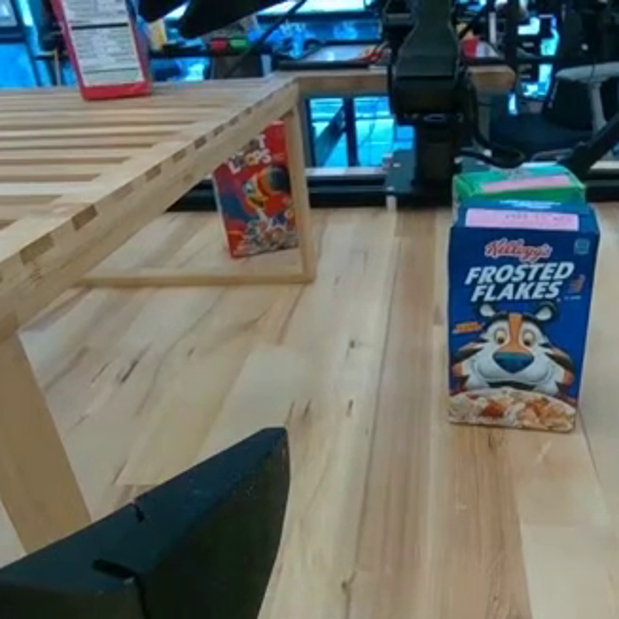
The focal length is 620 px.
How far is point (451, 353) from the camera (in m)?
0.354
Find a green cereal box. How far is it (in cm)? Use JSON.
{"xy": [538, 180], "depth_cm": 37.0}
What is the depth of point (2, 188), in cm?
22.8
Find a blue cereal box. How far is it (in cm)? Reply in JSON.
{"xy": [521, 243], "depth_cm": 31.4}
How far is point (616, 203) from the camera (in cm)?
74.1
